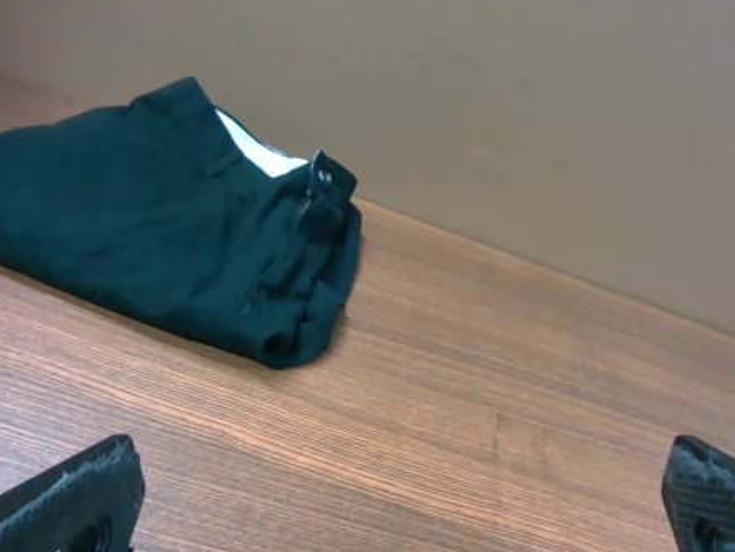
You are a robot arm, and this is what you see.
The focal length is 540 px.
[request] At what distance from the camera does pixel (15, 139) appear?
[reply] 40.3 cm
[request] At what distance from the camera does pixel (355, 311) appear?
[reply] 43.5 cm
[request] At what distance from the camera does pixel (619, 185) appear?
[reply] 55.6 cm
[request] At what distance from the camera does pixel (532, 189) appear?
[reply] 57.7 cm
